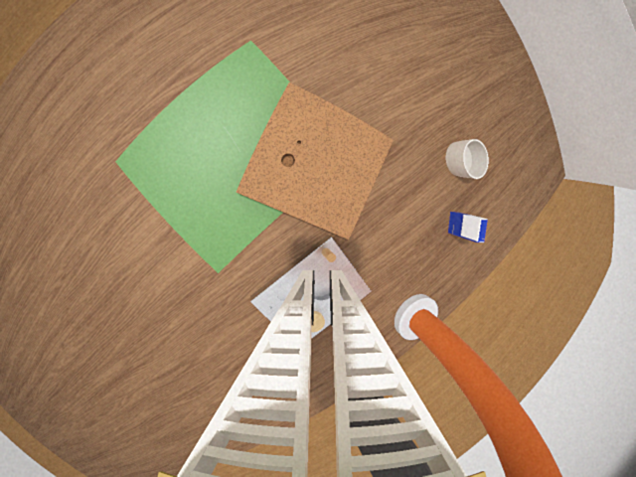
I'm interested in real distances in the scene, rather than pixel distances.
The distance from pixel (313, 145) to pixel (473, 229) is 29 centimetres.
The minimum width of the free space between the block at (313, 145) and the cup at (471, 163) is 12 centimetres.
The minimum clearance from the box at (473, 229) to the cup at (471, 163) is 6 centimetres.
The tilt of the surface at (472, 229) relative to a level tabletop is 90 deg.
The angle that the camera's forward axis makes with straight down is 20 deg.
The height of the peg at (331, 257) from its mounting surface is 3 centimetres.
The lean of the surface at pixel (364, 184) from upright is 90 deg.
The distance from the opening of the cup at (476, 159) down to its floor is 4 centimetres.
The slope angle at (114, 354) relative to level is 0 deg.
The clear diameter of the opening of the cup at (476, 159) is 6 centimetres.
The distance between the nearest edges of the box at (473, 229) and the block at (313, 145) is 17 centimetres.
